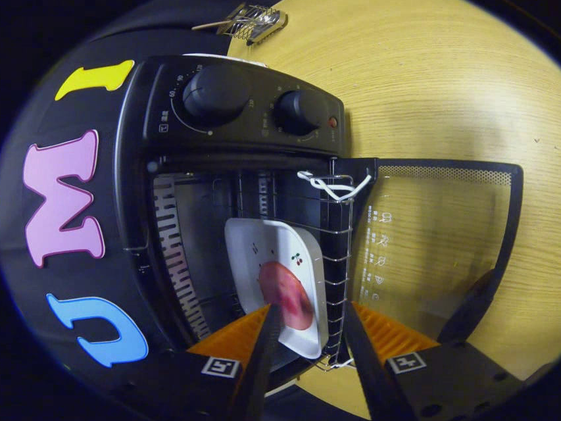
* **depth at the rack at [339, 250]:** 0.173 metres
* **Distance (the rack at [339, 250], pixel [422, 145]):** 0.126 metres
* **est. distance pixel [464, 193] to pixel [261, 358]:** 0.184 metres
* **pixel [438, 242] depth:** 0.141 metres
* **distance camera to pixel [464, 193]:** 0.121 metres
